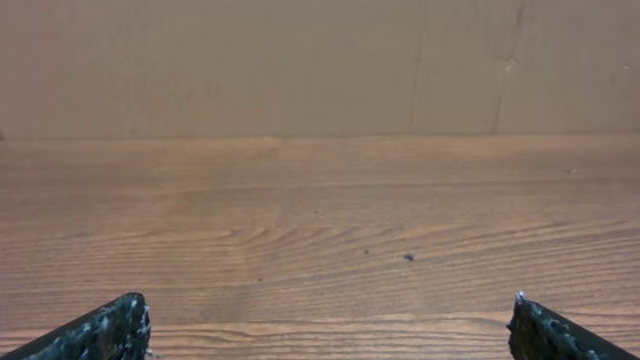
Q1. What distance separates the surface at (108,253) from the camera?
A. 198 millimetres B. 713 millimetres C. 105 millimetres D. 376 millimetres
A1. D

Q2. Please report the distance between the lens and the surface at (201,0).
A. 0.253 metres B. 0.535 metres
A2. B

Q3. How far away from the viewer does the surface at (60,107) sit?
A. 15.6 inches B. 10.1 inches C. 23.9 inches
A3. C

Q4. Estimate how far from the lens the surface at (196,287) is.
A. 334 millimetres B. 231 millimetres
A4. A

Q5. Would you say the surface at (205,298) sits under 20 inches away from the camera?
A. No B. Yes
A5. B

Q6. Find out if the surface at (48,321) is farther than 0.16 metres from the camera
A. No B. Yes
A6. B

